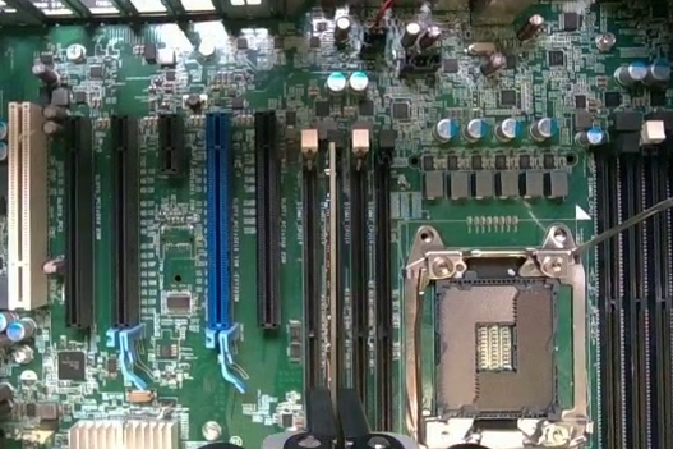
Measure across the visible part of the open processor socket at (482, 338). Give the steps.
Real size ≈ 7.7 cm
Edge pixels: (404, 340), (585, 337)
Apparent size = √((585 − 404)² + (340 − 337)²) = 181 px
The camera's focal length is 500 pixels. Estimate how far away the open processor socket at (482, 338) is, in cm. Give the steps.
Depth = focal length × real size / apparent size = 500 × 7.7 / 181 = 21.3 cm
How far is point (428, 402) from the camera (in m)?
0.212
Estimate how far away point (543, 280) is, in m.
0.211
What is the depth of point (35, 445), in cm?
21.8
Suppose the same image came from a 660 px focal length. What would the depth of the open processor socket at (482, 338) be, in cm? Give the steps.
Depth = focal length × real size / apparent size = 660 × 7.7 / 181 = 28.1 cm
